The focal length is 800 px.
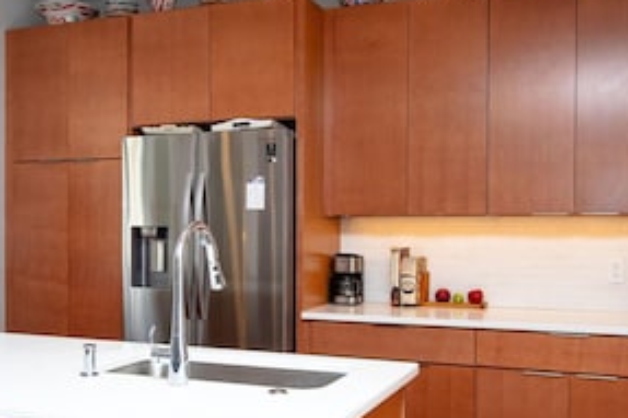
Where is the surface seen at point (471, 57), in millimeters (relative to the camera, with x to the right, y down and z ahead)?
(709, -680, 3739)

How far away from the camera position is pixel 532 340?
3.33 meters

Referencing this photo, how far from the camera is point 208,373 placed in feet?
7.07

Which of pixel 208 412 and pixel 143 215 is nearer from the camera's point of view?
pixel 208 412

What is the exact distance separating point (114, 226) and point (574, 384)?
232cm

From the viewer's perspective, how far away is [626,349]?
3.19 m

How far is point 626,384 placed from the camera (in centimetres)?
319

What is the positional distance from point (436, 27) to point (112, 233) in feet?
6.22

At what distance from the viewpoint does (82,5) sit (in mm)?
4246

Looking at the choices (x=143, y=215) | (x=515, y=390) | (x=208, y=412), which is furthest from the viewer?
(x=143, y=215)

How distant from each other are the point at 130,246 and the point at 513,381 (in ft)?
6.37

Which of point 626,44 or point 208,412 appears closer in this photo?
point 208,412

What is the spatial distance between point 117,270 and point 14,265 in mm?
657

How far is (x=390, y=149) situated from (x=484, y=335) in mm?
1011

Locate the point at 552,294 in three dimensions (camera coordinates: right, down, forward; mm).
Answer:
(1139, 417, 3894)

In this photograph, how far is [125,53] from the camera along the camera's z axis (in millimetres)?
4105

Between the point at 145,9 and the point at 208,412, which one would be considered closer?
the point at 208,412

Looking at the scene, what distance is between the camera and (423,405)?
3473mm

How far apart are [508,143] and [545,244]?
574 millimetres

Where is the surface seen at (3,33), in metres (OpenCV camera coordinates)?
(-1.69, -0.95, 4.28)

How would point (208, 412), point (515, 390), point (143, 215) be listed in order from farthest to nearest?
point (143, 215) → point (515, 390) → point (208, 412)

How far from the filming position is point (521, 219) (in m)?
3.95

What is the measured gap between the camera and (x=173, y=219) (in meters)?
3.87
